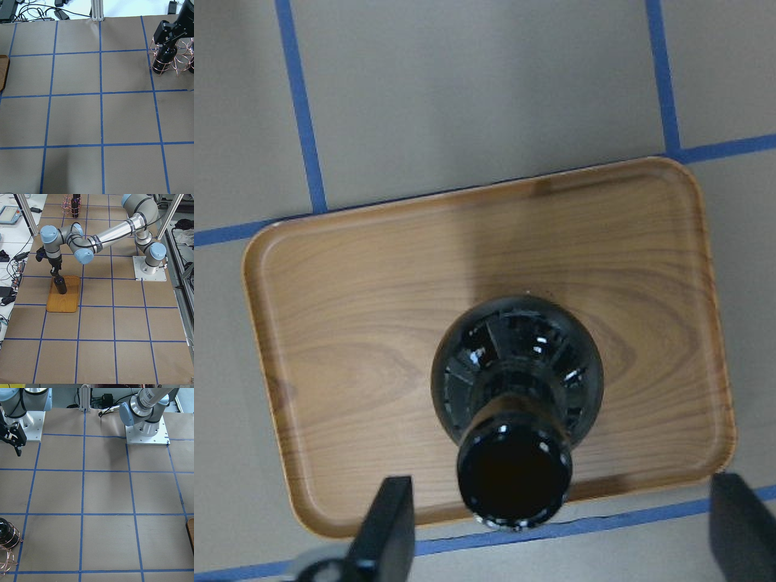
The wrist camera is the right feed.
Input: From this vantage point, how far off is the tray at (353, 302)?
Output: Roughly 39.0 cm
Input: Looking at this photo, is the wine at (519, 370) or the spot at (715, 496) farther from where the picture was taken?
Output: The wine at (519, 370)
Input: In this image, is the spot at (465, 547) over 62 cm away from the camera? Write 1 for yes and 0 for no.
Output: 0
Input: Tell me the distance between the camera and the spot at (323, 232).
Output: Roughly 38.8 cm
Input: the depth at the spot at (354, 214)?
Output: Roughly 38.4 cm
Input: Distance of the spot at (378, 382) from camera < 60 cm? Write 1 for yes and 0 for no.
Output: 1
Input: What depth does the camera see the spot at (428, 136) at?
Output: Roughly 38.1 cm
